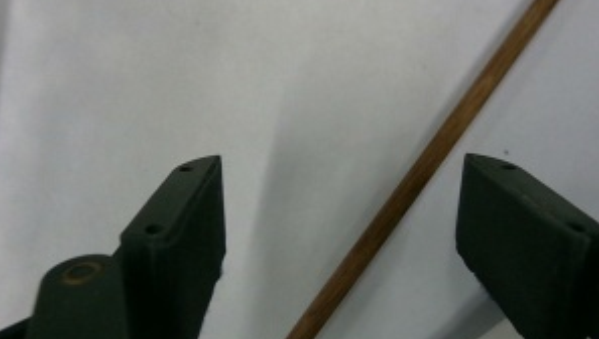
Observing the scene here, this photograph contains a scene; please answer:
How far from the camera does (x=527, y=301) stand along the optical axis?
0.077m

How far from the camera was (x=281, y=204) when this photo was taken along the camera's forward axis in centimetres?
13.2

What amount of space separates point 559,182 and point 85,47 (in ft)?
0.473

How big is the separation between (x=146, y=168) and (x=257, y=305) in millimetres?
54

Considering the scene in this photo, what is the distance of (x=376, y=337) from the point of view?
5.27 inches

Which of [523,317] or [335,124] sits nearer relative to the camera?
[523,317]

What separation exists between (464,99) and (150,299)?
96 mm

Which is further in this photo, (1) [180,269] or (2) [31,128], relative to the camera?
(2) [31,128]

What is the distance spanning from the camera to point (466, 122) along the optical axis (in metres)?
0.122

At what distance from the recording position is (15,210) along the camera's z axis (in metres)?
0.142

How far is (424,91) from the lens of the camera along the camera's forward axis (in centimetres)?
12.2

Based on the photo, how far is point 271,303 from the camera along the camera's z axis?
0.447ft

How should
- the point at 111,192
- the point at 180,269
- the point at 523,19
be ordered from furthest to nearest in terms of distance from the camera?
the point at 111,192, the point at 523,19, the point at 180,269

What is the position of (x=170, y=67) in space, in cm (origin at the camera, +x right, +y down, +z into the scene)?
(-3.8, -3.0, 13.0)

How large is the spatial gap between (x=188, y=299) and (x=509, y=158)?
95 mm

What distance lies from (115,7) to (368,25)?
7.5 centimetres

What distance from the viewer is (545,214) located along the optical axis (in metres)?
0.072

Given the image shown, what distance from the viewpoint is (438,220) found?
12.7cm

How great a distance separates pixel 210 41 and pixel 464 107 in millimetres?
75

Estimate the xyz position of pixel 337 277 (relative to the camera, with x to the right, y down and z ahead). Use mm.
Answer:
(12, 32, 133)

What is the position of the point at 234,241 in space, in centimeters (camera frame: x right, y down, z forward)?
(-2.0, 2.2, 13.5)

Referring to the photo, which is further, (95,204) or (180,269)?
(95,204)

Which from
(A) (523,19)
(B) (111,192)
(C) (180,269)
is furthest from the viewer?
(B) (111,192)
